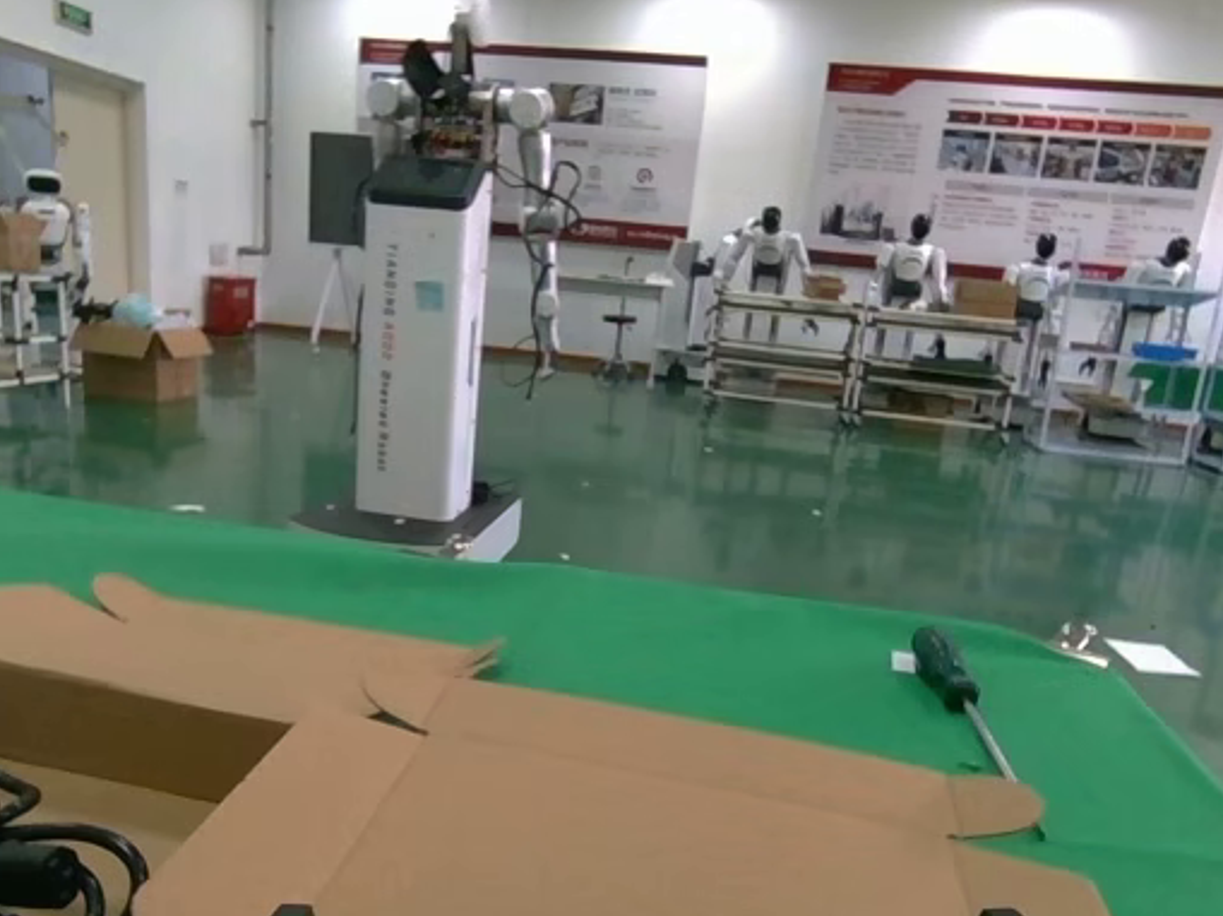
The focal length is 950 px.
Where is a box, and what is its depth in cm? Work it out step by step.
Location: (133, 364)
Edges: (86, 359), (201, 366)
Span in pixels = √((201 − 86)² + (366 − 359)²) = 115 px
True span ≈ 60.5 cm
Distance from the camera = focal length × true span ÷ span in pixels = 950 × 60.5 ÷ 115 = 499.8 cm
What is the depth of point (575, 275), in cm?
659.8
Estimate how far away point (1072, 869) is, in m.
0.47
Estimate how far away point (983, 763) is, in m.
0.57
